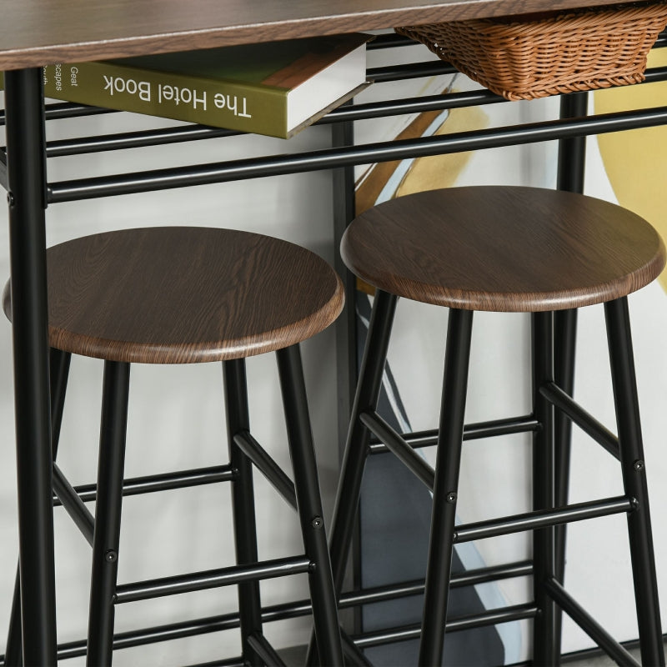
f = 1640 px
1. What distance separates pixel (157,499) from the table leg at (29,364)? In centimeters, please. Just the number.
60.0
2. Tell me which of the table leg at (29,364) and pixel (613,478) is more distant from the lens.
pixel (613,478)
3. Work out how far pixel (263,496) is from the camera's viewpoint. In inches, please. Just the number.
80.9
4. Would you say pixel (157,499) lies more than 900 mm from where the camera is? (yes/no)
yes
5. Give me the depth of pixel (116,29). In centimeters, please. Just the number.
134.0
